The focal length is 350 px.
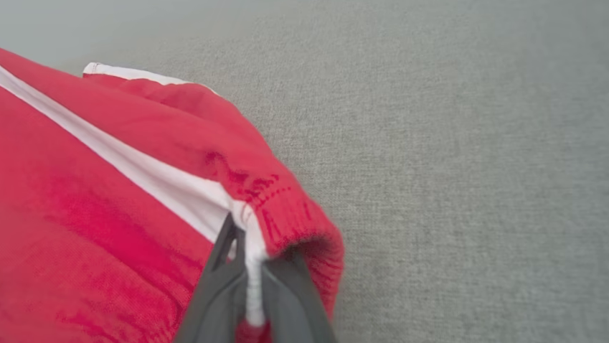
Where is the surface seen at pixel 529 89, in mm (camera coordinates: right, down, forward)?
(97, -36, 166)

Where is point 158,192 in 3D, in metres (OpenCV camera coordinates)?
(-0.059, 0.009, 0.137)

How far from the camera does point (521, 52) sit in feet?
0.602

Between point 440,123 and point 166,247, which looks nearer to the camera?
point 166,247

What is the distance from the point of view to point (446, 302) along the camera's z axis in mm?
117

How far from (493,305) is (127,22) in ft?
2.498

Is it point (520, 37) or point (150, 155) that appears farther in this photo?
point (520, 37)

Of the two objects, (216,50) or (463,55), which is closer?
(463,55)

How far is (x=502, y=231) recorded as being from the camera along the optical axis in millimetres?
127

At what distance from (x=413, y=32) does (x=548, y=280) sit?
155 millimetres

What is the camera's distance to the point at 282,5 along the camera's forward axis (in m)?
0.306

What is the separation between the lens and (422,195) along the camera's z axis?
14.2 cm

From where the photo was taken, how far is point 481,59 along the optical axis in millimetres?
187

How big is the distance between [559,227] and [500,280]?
0.088ft

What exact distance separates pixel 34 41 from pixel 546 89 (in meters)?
0.926

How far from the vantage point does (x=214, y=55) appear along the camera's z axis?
27.0 cm

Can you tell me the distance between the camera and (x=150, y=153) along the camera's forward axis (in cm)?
13.8

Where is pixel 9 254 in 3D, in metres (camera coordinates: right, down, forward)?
(-0.130, 0.037, 0.139)

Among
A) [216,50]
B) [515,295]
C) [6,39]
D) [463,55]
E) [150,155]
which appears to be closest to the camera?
[515,295]

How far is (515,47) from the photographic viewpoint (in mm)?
188

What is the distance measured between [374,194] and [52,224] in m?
0.143

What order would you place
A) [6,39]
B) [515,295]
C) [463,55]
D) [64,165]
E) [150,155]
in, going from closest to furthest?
1. [515,295]
2. [150,155]
3. [64,165]
4. [463,55]
5. [6,39]

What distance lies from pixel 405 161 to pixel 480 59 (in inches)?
2.98
